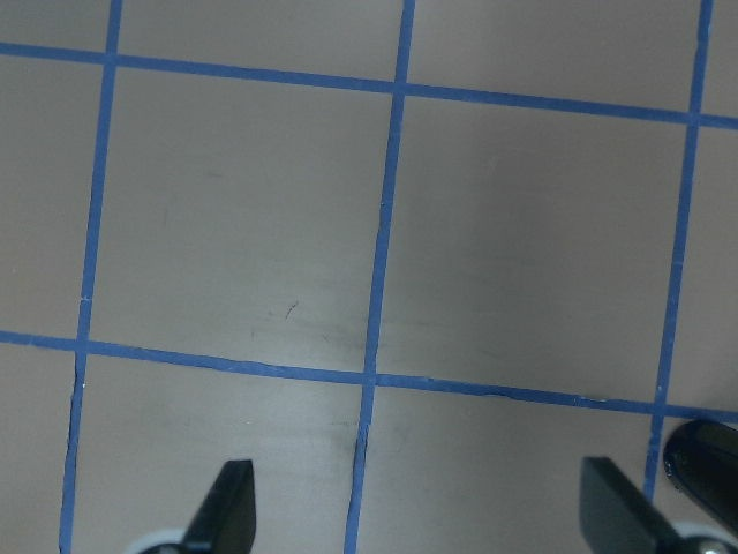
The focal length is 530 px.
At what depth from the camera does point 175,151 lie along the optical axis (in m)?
0.441

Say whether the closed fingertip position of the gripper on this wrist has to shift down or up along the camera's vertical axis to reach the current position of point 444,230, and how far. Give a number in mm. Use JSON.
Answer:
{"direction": "up", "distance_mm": 96}

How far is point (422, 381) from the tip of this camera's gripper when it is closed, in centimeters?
28.6

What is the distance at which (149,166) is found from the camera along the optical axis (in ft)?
1.449

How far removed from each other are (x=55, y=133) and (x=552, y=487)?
509mm

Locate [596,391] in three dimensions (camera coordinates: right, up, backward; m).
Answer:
(0.185, -0.096, -0.442)

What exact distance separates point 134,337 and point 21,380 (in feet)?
0.341

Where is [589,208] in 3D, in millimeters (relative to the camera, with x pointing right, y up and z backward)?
(177, 56, -437)

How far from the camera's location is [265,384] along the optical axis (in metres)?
0.446

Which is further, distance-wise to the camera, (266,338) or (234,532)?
(266,338)

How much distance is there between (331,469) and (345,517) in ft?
0.140

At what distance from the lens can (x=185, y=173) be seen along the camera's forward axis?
1.448 ft

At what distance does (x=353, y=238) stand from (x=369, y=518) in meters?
0.235

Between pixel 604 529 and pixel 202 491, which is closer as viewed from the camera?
pixel 604 529

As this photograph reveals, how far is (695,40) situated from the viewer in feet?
1.417

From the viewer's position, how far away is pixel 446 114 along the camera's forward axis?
0.437 metres

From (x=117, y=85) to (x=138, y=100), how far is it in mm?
22

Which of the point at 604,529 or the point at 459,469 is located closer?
the point at 604,529

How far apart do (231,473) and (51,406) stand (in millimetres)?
397

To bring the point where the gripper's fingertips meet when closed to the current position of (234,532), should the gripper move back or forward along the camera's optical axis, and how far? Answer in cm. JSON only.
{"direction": "back", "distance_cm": 3.5}

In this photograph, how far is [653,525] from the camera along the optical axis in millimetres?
111

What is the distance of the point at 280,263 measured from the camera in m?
0.443

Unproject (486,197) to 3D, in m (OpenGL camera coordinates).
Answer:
(0.092, 0.064, -0.438)

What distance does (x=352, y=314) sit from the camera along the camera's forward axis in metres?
0.443

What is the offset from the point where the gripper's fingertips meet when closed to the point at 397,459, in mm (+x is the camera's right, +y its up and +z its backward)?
(8, -95, -285)
